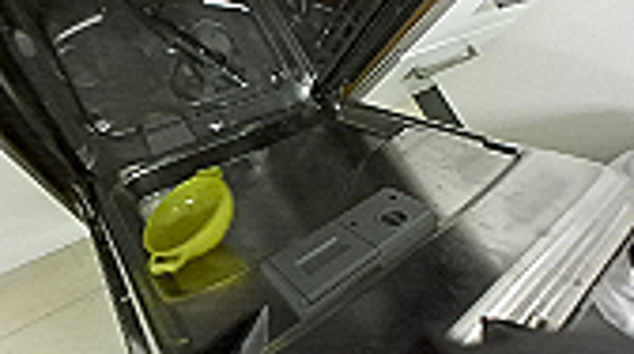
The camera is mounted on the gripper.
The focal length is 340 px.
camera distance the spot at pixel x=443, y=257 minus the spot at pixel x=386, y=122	-33 centimeters
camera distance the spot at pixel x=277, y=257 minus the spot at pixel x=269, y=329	7 centimeters
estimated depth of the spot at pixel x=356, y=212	40 centimeters
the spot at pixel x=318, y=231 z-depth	38 centimeters
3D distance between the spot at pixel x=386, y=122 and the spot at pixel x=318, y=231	35 centimeters
